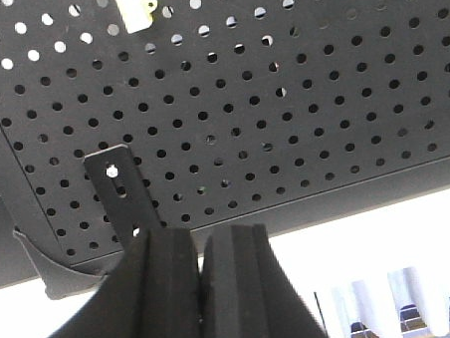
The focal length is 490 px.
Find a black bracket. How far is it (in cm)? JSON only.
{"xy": [111, 169], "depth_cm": 29.5}
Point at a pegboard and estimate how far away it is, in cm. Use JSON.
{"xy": [306, 66], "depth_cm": 27.5}
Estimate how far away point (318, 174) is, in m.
0.301
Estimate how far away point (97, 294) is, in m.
0.082
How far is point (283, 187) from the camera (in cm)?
30.7
